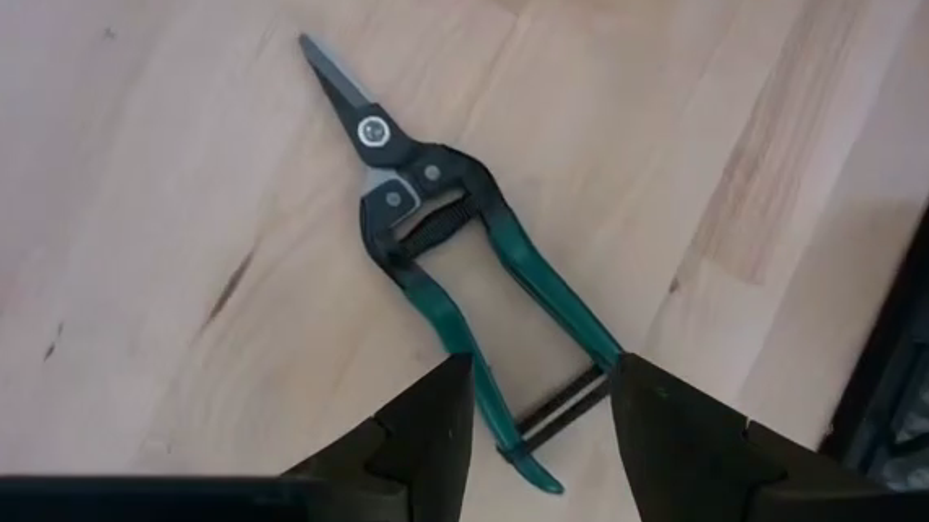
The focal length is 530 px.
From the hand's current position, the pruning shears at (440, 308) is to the left.
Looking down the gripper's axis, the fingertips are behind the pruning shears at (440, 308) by 7.3cm.
